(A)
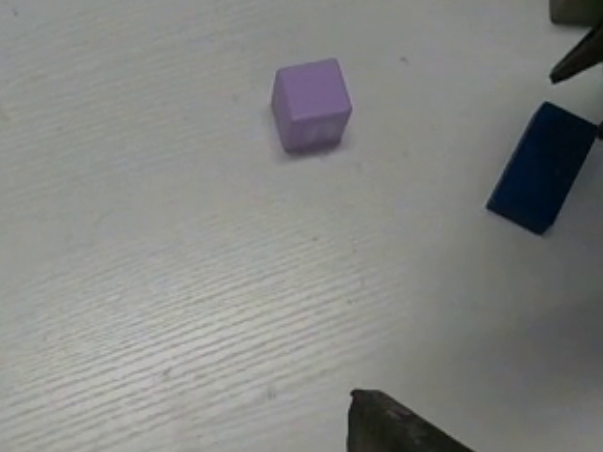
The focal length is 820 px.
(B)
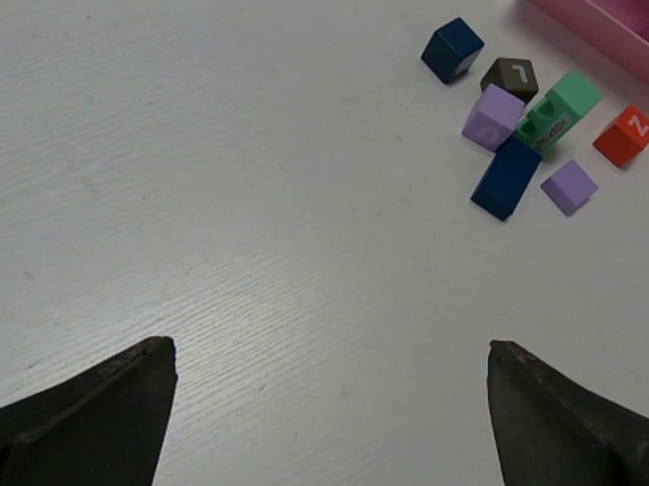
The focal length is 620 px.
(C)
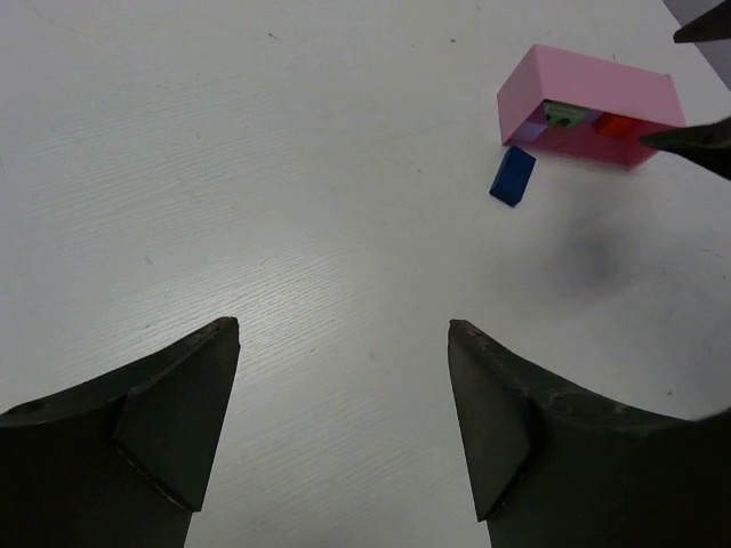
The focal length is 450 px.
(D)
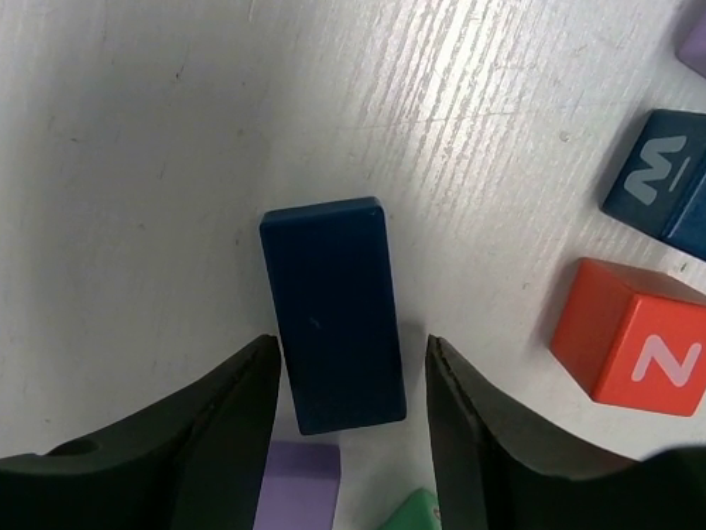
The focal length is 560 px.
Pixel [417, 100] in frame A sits 437 mm from the camera.
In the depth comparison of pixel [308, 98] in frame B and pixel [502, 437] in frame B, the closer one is pixel [502, 437] in frame B.
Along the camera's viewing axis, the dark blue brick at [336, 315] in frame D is 138 mm out.
